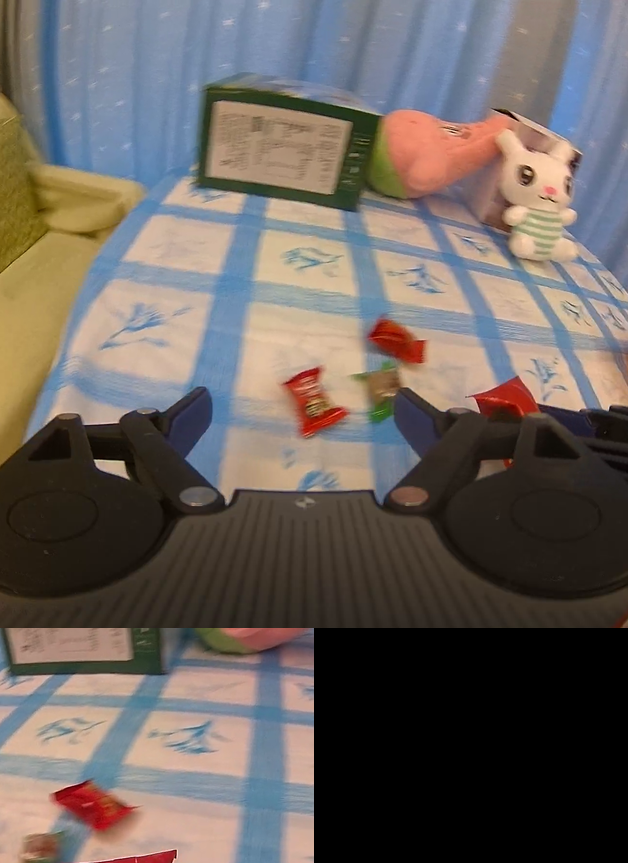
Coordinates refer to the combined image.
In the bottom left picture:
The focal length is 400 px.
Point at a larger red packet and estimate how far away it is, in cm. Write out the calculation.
Pixel: (94, 805)
Opposite edges: (80, 821), (101, 789)
Size in the image = √((101 - 80)² + (821 - 789)²) = 38 px
True size ≈ 2.5 cm
Depth = focal length × true size / size in the image = 400 × 2.5 / 38 = 26.3 cm
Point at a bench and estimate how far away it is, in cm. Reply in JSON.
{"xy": [287, 777], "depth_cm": 26.8}
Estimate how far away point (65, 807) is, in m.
0.26
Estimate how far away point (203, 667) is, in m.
0.42
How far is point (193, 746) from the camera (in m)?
0.31
